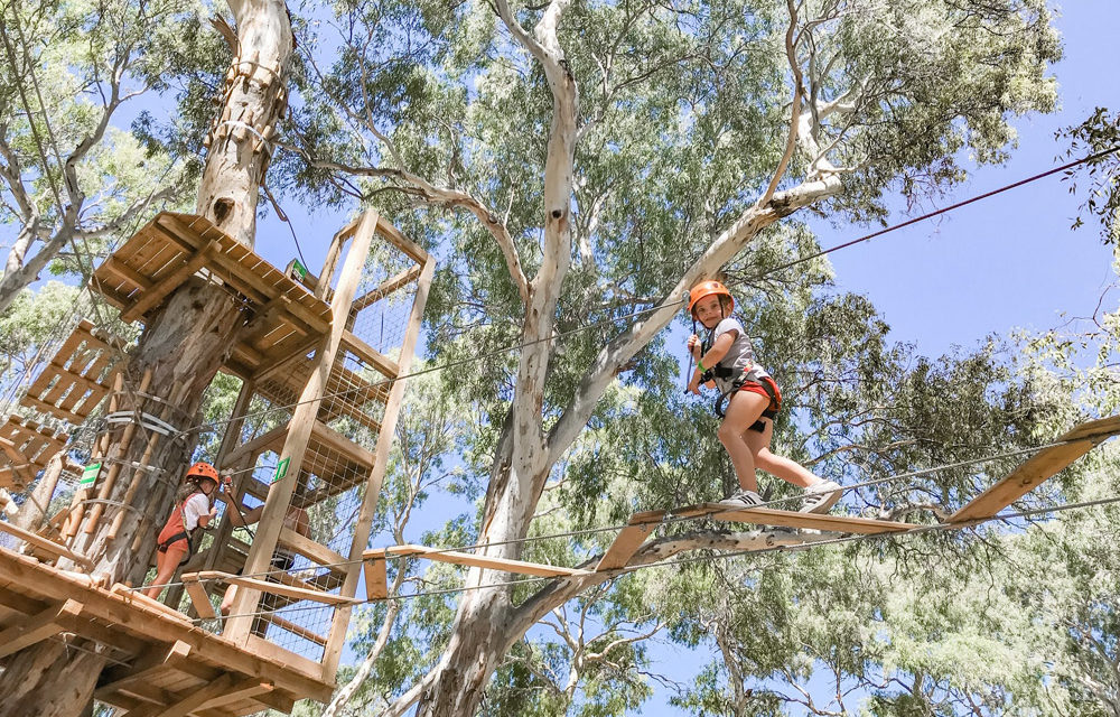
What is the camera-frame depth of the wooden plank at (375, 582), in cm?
501.6
